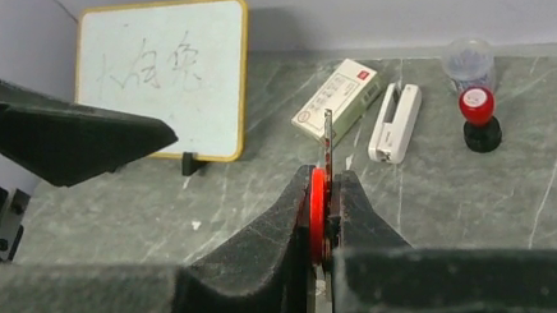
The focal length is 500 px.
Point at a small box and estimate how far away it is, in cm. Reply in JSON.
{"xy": [353, 86], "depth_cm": 62.6}
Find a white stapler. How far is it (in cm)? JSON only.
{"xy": [400, 102], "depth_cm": 59.8}
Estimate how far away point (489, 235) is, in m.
0.499
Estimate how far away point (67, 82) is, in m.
0.843
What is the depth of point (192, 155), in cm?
65.2
